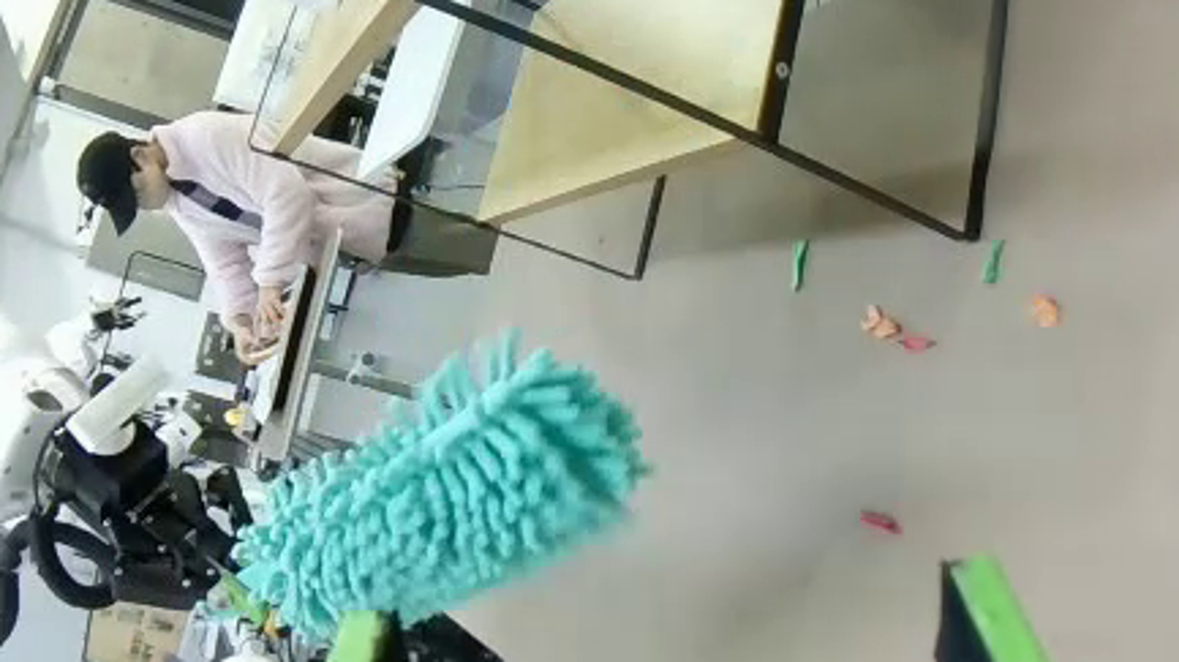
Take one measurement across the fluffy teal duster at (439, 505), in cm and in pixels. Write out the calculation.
Real size ≈ 9.8 cm
Opposite edges: (389, 421), (489, 587)
Size in pixels = √((489 − 389)² + (587 − 421)²) = 194 px
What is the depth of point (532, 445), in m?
0.437
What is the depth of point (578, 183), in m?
0.632
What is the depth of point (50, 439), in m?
0.580
